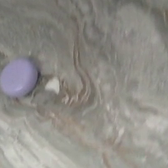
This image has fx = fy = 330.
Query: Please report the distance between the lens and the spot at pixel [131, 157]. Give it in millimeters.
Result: 311
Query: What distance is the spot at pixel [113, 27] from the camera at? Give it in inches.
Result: 15.0
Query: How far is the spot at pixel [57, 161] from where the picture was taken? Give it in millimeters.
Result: 344
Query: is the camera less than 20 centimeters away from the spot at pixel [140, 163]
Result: no
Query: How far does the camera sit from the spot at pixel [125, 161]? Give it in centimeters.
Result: 31.3
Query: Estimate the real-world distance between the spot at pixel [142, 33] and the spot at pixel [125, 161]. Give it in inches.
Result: 5.5
